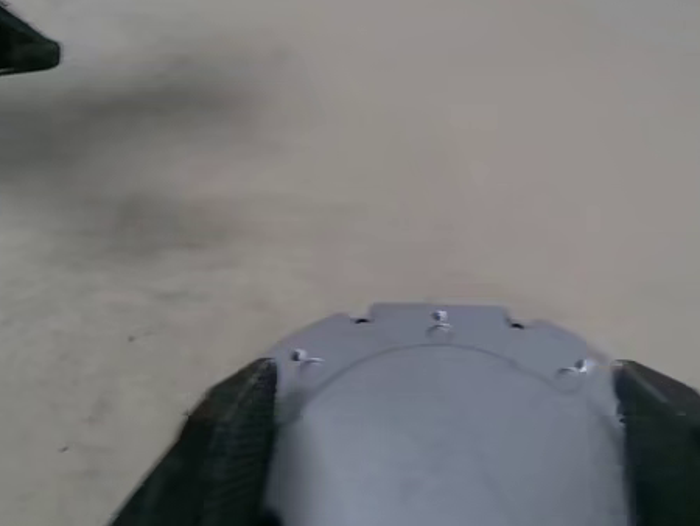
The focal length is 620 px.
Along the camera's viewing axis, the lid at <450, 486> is 87 millimetres out.
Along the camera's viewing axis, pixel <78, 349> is 129 millimetres out.
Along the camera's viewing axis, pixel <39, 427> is 117 millimetres out.
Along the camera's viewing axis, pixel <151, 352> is 129 millimetres out.
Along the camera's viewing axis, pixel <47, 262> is 148 millimetres out.
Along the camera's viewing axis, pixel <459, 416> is 95 millimetres out.
